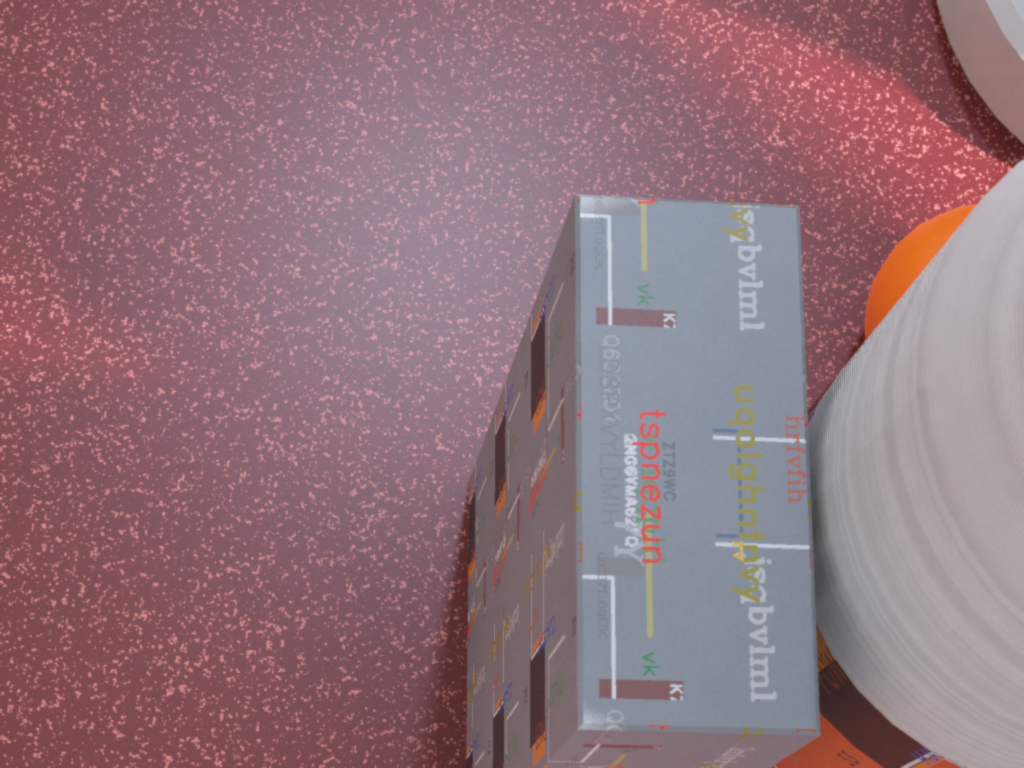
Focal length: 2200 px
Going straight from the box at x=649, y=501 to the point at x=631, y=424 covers 1.3 centimetres.
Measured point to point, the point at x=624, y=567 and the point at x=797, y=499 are 3.1 centimetres apart.
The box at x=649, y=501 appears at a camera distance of 35.1 centimetres.
